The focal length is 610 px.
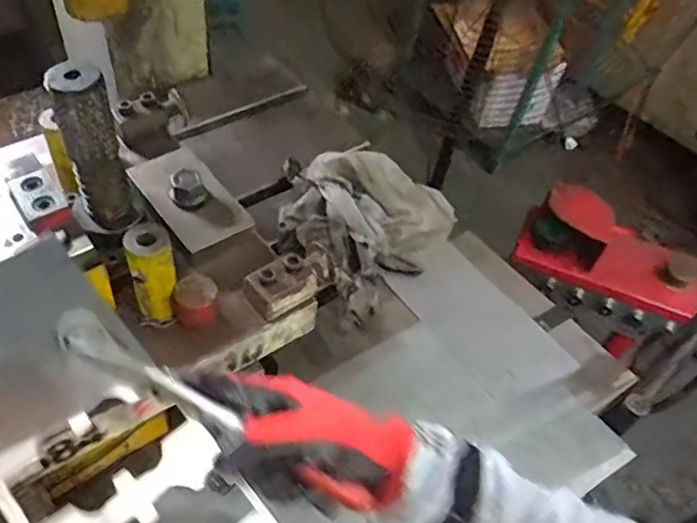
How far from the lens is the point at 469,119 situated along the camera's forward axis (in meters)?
2.711

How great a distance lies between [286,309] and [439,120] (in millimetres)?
2272

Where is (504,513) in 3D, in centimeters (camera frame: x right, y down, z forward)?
(9.3, 15.3, 37.3)

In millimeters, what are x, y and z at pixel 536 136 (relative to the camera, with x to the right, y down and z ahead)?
(798, -531, 2833)

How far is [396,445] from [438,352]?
1.274 ft

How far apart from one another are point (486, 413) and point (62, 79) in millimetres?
551

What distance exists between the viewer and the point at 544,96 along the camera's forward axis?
101.59 inches

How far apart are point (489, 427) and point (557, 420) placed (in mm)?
82

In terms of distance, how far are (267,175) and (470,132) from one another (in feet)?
5.987

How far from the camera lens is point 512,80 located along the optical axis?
245.4 cm

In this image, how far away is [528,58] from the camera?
2345 millimetres

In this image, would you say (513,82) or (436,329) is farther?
(513,82)

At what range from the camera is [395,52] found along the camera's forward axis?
102.78 inches

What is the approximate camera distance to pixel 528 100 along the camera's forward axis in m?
2.595

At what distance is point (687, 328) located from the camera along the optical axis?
123.5 cm

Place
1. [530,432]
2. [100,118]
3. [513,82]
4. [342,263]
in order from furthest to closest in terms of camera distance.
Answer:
[513,82] > [342,263] > [530,432] > [100,118]

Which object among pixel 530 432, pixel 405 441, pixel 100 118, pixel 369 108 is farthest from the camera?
pixel 369 108

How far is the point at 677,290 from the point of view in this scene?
119.2cm

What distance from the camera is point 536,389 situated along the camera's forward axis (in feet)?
2.425

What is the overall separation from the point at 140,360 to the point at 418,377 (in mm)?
414

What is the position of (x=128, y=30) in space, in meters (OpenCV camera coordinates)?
(-0.343, -0.356, 0.943)

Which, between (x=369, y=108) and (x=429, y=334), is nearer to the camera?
(x=429, y=334)

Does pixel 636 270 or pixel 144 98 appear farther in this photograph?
pixel 636 270
